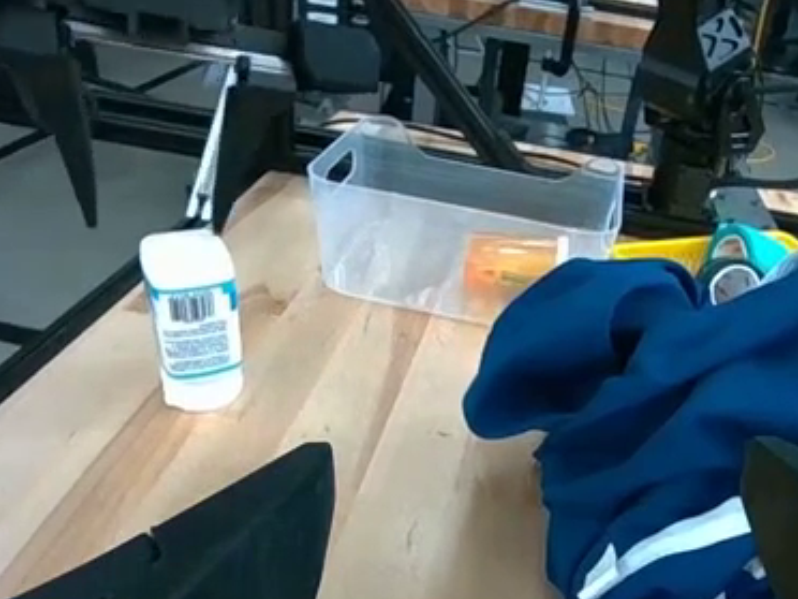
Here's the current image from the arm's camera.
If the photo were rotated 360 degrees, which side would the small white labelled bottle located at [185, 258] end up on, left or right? left
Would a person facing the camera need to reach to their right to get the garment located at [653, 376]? no
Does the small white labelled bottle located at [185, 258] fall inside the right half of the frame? no
